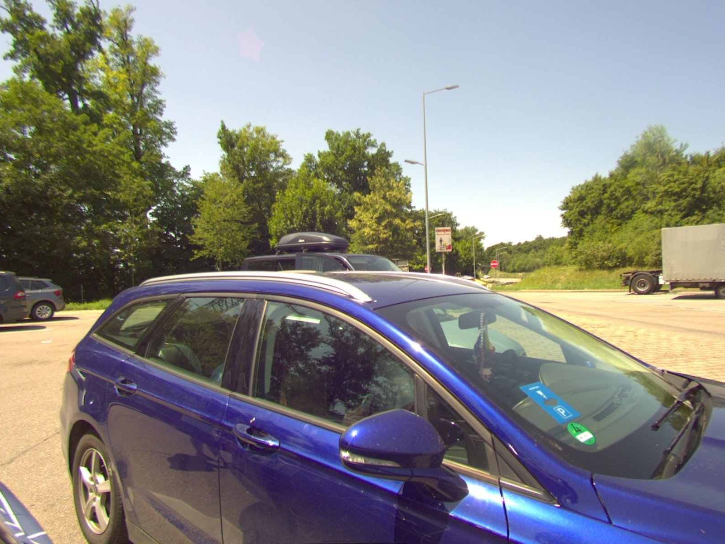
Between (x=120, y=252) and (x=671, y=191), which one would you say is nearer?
(x=120, y=252)

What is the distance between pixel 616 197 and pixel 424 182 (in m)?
28.2

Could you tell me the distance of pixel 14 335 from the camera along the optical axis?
12182 millimetres

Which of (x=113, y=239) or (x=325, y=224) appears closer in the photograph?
(x=113, y=239)

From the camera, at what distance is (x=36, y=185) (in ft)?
81.2

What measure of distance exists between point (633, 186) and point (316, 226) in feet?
114

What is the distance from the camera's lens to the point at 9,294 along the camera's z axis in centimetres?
1293

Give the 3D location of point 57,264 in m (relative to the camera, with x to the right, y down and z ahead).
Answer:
(-18.26, -0.46, 26.89)

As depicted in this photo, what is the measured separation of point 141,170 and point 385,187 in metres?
20.7

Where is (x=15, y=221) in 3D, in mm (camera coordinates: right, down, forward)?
(-18429, -2599, 23853)

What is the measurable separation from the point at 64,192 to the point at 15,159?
341 centimetres

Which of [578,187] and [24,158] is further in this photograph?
[578,187]

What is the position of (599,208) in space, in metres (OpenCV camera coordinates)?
(24.18, -6.30, 46.29)

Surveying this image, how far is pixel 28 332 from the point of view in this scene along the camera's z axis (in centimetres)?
1276

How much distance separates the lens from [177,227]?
37493 mm

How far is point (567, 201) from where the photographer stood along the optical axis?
1955 inches

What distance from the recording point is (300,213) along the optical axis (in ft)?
111

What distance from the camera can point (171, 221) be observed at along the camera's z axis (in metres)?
37.3

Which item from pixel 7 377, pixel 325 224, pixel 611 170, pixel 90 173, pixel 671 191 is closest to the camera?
pixel 7 377

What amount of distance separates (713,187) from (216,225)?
37169 mm

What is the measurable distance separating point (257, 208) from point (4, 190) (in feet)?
76.6

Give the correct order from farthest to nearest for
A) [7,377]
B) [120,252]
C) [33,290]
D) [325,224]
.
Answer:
1. [325,224]
2. [120,252]
3. [33,290]
4. [7,377]

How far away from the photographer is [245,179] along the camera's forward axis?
45744 millimetres
